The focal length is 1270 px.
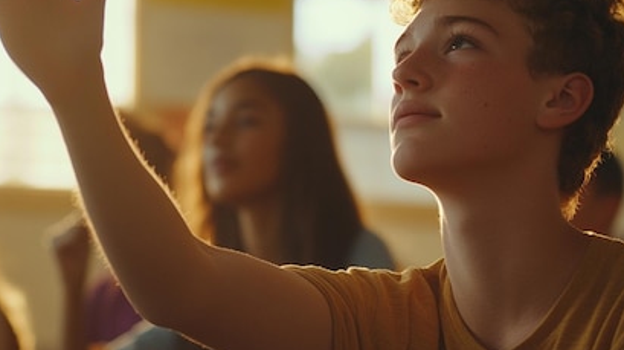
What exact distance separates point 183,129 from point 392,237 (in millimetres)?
1082

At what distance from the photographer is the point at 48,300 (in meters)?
5.11

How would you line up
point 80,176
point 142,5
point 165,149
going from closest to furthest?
1. point 80,176
2. point 165,149
3. point 142,5

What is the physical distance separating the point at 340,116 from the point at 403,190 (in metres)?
0.45

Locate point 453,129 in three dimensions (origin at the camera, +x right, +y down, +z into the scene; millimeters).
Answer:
(136, -44, 1221)

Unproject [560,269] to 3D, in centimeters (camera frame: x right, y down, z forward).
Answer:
(24, 9, 124)

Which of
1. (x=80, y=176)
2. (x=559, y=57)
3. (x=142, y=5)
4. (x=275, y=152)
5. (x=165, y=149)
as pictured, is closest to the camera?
(x=80, y=176)

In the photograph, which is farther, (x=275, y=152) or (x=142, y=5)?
(x=142, y=5)

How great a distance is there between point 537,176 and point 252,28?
14.1 ft

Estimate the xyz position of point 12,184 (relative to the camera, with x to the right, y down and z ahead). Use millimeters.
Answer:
(-1191, 36, 5080)

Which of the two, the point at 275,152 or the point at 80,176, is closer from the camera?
the point at 80,176

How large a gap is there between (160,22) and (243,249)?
3.00 meters

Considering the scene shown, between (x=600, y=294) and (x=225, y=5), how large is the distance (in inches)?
174

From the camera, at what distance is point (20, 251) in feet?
16.7

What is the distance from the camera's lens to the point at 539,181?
1273 millimetres

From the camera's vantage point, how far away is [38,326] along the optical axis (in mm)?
5090

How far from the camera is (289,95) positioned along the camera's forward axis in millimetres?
2467

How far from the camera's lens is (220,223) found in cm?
254

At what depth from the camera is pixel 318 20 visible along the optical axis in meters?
5.66

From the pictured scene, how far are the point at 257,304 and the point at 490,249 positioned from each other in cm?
24

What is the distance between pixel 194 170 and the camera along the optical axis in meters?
2.59

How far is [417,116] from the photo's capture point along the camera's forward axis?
4.07 ft

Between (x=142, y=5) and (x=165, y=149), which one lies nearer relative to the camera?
(x=165, y=149)
